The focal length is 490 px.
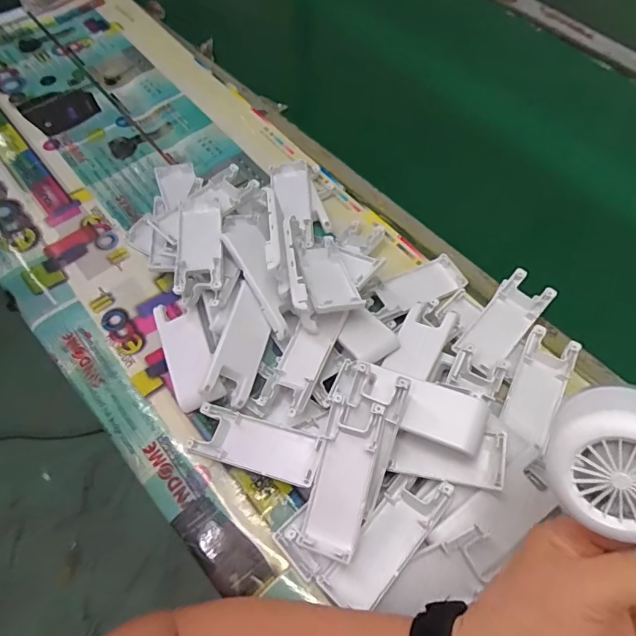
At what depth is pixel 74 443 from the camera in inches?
44.72

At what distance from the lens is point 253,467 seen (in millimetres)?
368

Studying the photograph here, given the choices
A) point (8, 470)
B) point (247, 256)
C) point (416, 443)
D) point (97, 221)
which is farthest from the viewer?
point (8, 470)

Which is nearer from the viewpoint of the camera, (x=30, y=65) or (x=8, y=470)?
(x=30, y=65)

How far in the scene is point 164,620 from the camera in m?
0.30

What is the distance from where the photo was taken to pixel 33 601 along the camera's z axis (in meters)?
1.00

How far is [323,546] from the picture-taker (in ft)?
1.09

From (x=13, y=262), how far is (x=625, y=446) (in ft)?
1.66

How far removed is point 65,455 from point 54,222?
31.91 inches

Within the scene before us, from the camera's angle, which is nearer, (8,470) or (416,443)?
(416,443)

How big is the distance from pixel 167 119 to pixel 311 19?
567mm

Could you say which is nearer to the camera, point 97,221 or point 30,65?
point 97,221

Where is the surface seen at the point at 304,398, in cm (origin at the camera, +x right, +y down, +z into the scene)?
(-1.0, 6.2, 37.9)

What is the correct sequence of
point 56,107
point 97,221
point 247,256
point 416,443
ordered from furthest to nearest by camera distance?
point 56,107 > point 97,221 > point 247,256 > point 416,443

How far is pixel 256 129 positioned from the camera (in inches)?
22.04

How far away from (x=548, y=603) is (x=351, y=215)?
365 millimetres

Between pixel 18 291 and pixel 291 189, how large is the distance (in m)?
0.27

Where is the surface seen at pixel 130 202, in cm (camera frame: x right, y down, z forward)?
(-19.9, -12.3, 51.4)

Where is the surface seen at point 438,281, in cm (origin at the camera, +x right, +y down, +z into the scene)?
(11.2, -3.4, 46.0)

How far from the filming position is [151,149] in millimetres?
548

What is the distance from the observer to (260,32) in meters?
1.15

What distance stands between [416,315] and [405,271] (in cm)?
6.9

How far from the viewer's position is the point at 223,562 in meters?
0.35
